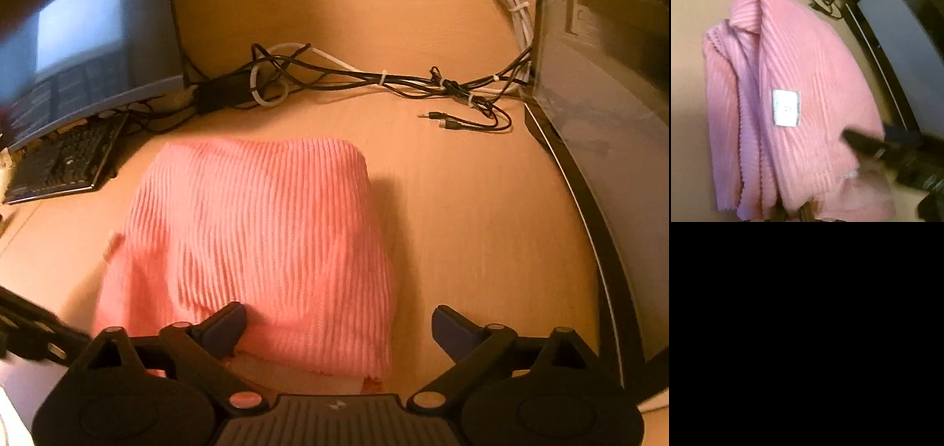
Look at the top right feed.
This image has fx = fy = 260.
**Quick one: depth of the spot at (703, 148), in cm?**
15.6cm.

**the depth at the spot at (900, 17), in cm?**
44.2cm.

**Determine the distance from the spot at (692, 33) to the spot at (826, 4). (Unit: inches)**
13.3in.

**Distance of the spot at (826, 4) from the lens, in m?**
0.478m.

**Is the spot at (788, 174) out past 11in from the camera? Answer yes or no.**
No.

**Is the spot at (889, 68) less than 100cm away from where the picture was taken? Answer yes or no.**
Yes.

